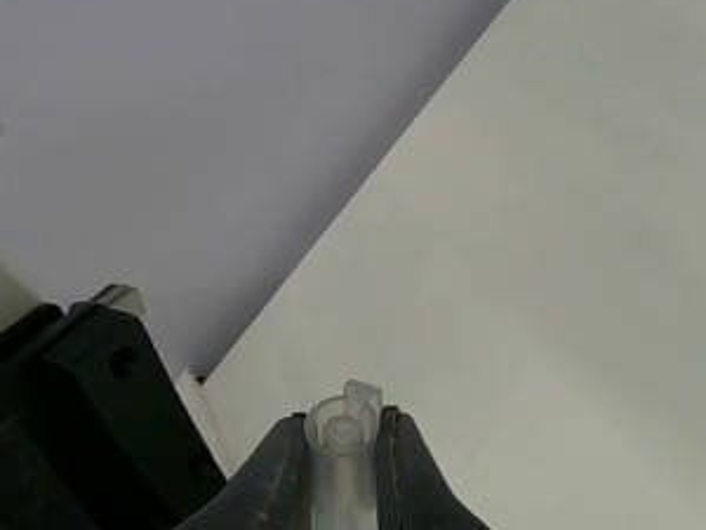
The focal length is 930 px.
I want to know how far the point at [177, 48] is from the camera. Around 63.1 cm.
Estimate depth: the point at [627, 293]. The point at [627, 293] sits about 49.1 cm away.
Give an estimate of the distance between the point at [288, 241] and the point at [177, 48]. Estimated: 17.9 cm.
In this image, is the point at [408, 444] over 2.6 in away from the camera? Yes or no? yes
